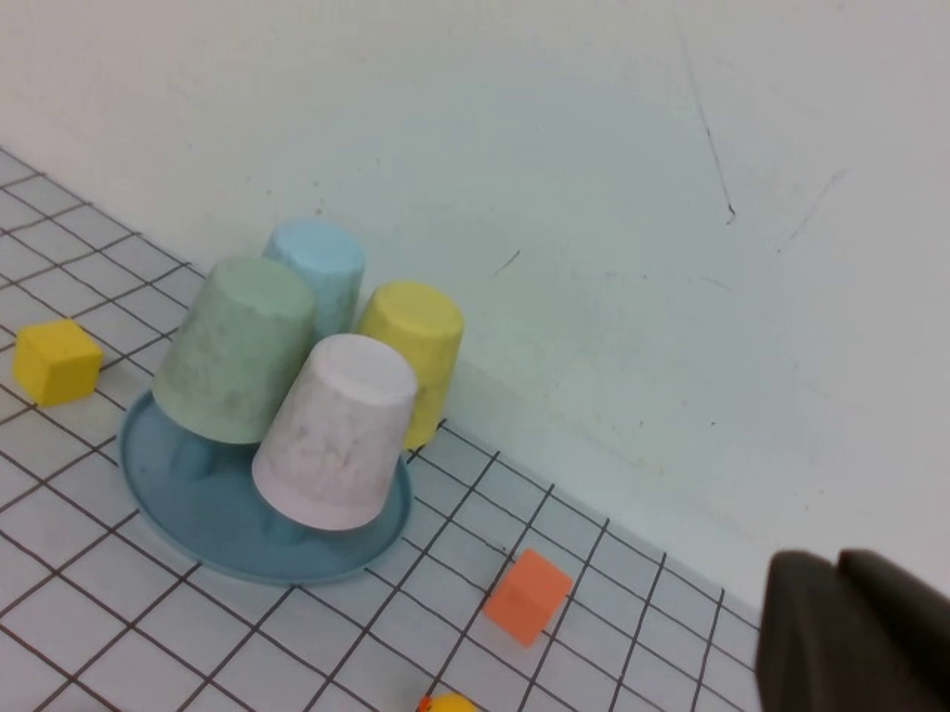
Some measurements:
Q: If this photo were flipped upside down, would the yellow cup appear above the orange cube at (529,594)?
A: No
Q: With scissors working down from the picture's top, which of the yellow cup or the orange cube at (529,594) do they reach first?
A: The yellow cup
